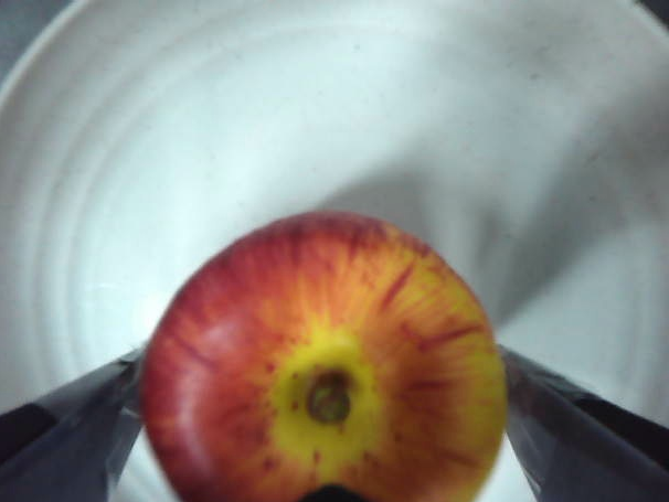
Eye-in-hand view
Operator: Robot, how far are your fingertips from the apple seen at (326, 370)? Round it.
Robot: 5 cm, roughly.
